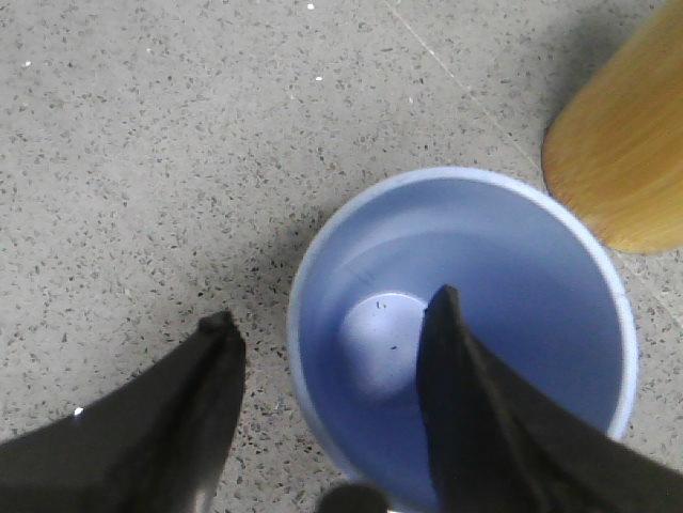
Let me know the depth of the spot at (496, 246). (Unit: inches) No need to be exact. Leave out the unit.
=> 6
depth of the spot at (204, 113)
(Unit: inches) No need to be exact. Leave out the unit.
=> 10
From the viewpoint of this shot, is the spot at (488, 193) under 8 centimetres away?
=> no
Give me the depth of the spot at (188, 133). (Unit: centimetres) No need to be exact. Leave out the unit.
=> 24
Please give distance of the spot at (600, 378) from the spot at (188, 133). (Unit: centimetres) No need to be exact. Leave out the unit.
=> 19
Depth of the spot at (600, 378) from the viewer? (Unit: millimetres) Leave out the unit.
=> 120
